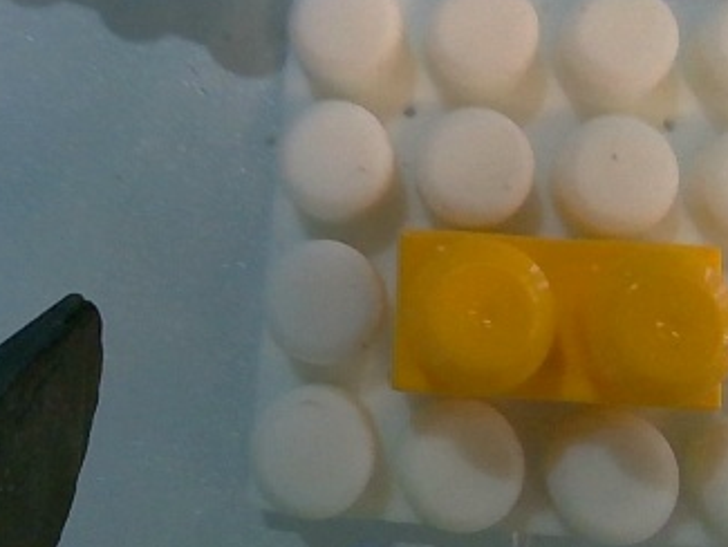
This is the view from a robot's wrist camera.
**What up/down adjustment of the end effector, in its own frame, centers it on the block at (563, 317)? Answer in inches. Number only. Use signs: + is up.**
-1.7

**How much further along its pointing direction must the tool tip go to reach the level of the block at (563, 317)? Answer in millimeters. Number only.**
51

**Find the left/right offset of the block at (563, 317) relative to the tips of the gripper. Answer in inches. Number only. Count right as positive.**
1.0

